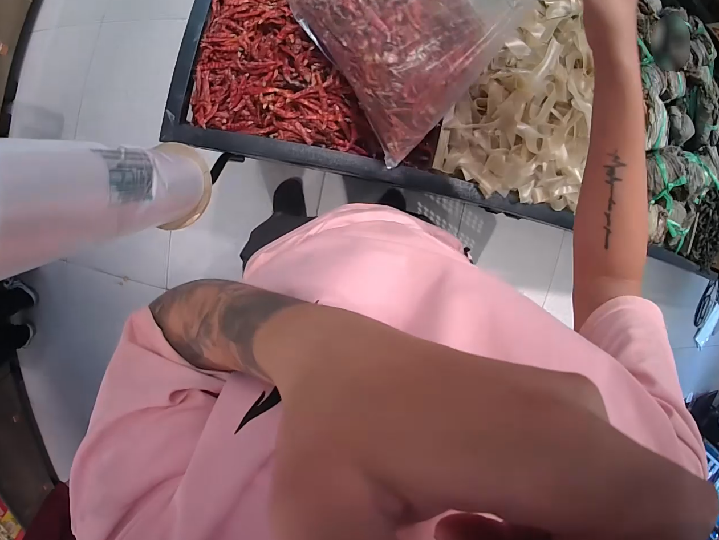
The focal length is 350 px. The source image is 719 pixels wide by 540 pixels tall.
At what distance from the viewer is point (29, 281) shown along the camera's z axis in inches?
49.99

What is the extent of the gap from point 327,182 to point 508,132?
3.162 feet

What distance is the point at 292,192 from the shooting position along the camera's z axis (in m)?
1.369

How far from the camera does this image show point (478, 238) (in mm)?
1501

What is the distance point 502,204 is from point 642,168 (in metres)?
0.300

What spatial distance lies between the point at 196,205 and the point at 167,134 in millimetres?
168

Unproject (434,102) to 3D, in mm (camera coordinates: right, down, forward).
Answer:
(94, -197, 377)

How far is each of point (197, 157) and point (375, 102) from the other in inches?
8.91

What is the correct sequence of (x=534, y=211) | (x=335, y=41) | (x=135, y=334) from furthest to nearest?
(x=534, y=211) > (x=335, y=41) > (x=135, y=334)

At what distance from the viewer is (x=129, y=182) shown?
0.681 feet

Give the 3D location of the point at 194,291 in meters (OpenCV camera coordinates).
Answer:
(-0.105, 0.016, 0.206)

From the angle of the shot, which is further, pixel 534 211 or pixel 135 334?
pixel 534 211

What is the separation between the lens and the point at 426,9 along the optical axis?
295mm

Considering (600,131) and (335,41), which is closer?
(600,131)

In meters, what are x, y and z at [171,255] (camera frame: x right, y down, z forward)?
(-0.810, -0.050, 1.357)

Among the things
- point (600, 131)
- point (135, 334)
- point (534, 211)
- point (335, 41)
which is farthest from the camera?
point (534, 211)

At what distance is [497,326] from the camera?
225mm

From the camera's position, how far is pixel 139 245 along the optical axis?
1320 millimetres

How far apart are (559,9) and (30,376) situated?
288.1cm

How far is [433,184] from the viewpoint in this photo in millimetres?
515

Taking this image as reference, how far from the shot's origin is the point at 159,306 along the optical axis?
0.225m

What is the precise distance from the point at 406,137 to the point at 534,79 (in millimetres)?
222
